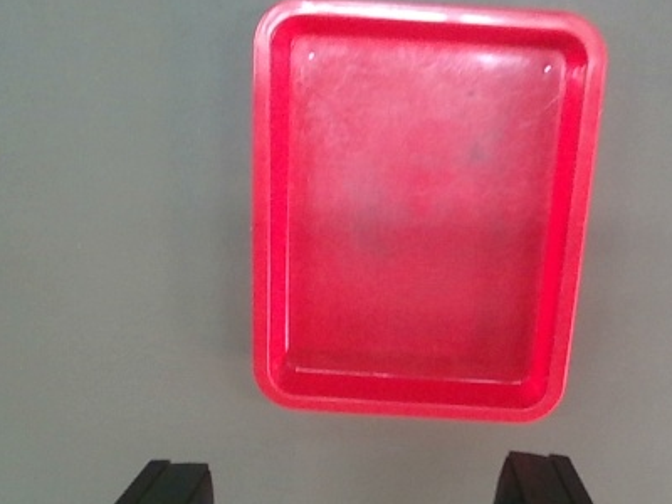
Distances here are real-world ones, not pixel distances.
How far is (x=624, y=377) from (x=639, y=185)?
0.557ft

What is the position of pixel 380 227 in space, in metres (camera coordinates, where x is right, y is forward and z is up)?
(0.038, 0.547, 0.020)

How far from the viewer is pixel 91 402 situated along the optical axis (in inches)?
24.36

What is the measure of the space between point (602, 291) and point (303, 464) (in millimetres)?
314

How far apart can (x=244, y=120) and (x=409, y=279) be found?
190 mm

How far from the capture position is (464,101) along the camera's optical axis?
1.691 feet

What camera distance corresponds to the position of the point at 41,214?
582mm

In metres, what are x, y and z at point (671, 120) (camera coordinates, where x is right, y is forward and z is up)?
(0.269, 0.498, 0.106)

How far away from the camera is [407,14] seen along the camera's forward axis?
0.487 meters

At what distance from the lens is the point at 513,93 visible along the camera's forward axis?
50.9 cm

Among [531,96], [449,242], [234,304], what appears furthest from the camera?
[234,304]

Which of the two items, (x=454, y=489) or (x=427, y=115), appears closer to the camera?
(x=427, y=115)

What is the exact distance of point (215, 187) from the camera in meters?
0.558

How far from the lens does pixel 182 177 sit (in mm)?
560

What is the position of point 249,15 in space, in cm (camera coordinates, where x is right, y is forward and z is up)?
(-6.7, 52.3, 18.6)

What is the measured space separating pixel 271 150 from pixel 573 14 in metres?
0.259

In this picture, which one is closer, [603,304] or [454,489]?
[603,304]

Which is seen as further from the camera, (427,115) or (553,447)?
(553,447)

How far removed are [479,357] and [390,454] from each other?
12.6 centimetres

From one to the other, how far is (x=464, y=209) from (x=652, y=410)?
252 mm

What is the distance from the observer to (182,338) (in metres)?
0.593

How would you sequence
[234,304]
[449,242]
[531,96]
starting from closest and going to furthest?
[531,96] < [449,242] < [234,304]

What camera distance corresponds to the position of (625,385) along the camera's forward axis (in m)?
0.552
